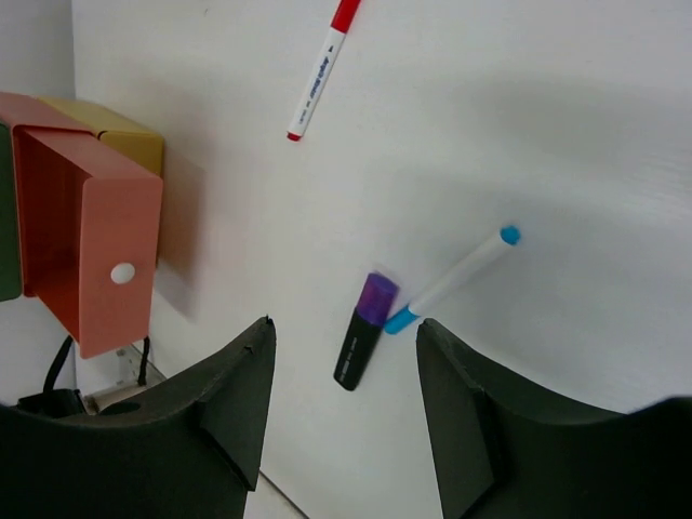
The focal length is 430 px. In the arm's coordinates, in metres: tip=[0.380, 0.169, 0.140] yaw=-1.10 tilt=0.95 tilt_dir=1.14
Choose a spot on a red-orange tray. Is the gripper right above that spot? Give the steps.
Red-orange tray: pixel (92, 243)
Where the gripper would land: (508, 269)
Offset right in the image ≈ -0.305 m
Offset up in the image ≈ 0.006 m
Image right, in the arm's axes = (cos(yaw), sin(yaw)) = (cos(-1.10), sin(-1.10)) = (0.454, -0.891)
Image up, in the arm's axes = (-sin(yaw), cos(yaw)) = (0.891, 0.454)
Move = offset right × image right + offset up × image up = -0.305 × (0.454, -0.891) + 0.006 × (0.891, 0.454) = (-0.133, 0.274) m
Goal = tip + move = (0.380, 0.169) + (-0.133, 0.274) = (0.247, 0.443) m
Distance to move = √((-0.133)² + 0.274²) = 0.305 m
Lined up (within 0.02 m)? 0.305 ≥ 0.02, so no
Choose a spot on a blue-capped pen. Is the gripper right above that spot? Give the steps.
Blue-capped pen: pixel (452, 278)
Where the gripper would land: (508, 269)
Offset right in the image ≈ -0.036 m
Offset up in the image ≈ -0.010 m
Image right, in the arm's axes = (cos(yaw), sin(yaw)) = (cos(-1.10), sin(-1.10)) = (0.454, -0.891)
Image up, in the arm's axes = (-sin(yaw), cos(yaw)) = (0.891, 0.454)
Move = offset right × image right + offset up × image up = -0.036 × (0.454, -0.891) + (-0.010) × (0.891, 0.454) = (-0.025, 0.028) m
Goal = tip + move = (0.380, 0.169) + (-0.025, 0.028) = (0.355, 0.197) m
Distance to move = √((-0.025)² + 0.028²) = 0.038 m
Lined up (within 0.02 m)? 0.038 ≥ 0.02, so no
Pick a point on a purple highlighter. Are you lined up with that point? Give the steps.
Purple highlighter: pixel (362, 346)
Where the gripper would land: (508, 269)
Offset right in the image ≈ -0.107 m
Offset up in the image ≈ -0.071 m
Image right, in the arm's axes = (cos(yaw), sin(yaw)) = (cos(-1.10), sin(-1.10)) = (0.454, -0.891)
Image up, in the arm's axes = (-sin(yaw), cos(yaw)) = (0.891, 0.454)
Move = offset right × image right + offset up × image up = -0.107 × (0.454, -0.891) + (-0.071) × (0.891, 0.454) = (-0.112, 0.063) m
Goal = tip + move = (0.380, 0.169) + (-0.112, 0.063) = (0.268, 0.232) m
Distance to move = √((-0.112)² + 0.063²) = 0.129 m
Lined up (within 0.02 m)? 0.129 ≥ 0.02, so no
